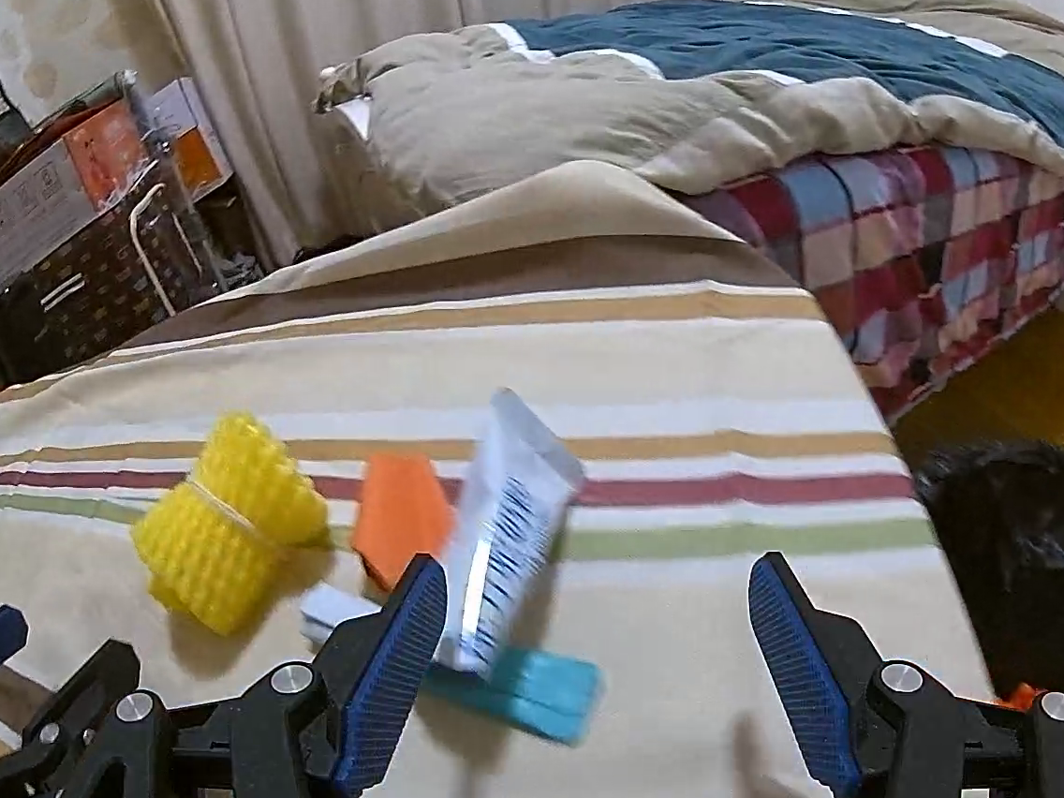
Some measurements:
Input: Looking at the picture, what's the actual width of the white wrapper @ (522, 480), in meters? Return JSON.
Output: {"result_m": 0.027}
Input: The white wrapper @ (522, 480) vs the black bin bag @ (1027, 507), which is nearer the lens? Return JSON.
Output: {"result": "white wrapper"}
